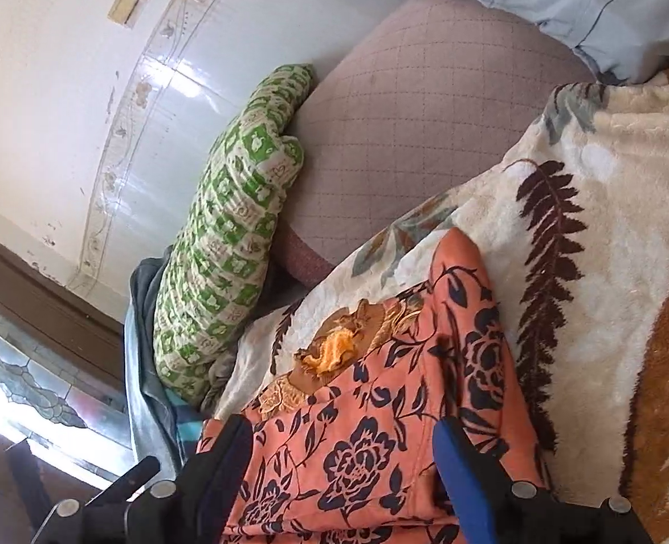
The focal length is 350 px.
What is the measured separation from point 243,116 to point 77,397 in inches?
42.39

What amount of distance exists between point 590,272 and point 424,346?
12.9 centimetres

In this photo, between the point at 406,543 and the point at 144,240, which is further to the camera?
the point at 144,240

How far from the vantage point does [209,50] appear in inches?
23.96

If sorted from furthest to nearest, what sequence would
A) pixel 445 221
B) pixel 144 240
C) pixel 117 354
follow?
pixel 117 354, pixel 144 240, pixel 445 221

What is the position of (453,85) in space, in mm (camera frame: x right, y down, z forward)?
(133, -219, 345)

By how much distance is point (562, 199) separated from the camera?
24.0 cm

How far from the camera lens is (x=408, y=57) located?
0.363 m

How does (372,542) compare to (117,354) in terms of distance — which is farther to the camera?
(117,354)

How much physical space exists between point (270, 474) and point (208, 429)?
16.2cm

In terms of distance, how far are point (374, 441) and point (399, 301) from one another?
13.9cm

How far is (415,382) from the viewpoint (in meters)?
0.223

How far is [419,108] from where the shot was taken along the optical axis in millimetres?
374

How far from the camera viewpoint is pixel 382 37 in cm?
39.4

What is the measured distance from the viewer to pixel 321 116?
1.478ft

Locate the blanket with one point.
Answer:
(644, 208)

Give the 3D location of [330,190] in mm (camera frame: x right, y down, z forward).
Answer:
(-6, -109, 459)

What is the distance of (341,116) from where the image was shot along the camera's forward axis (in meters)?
0.428
